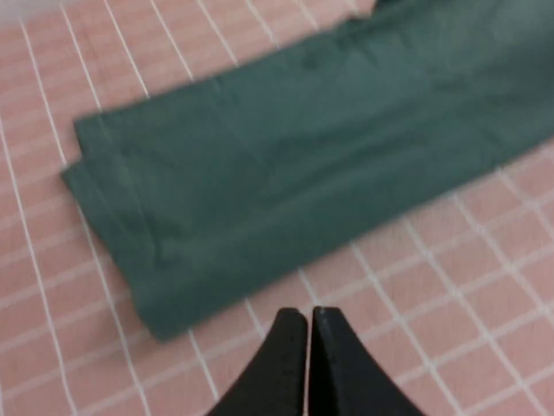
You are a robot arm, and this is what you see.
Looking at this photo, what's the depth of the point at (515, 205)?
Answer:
432 mm
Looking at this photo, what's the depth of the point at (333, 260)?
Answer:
426 mm
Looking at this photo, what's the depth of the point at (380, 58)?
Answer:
541 mm
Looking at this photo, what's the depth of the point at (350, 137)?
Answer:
488 mm
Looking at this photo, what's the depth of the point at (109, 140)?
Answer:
526 mm
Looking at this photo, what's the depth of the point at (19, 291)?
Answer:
447 mm
